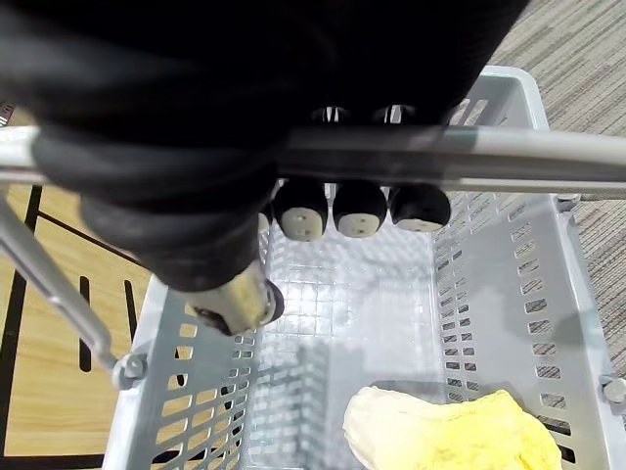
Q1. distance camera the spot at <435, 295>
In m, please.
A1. 0.361

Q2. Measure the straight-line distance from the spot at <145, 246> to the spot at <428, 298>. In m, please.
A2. 0.357

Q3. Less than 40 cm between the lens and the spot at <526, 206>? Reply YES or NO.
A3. YES.

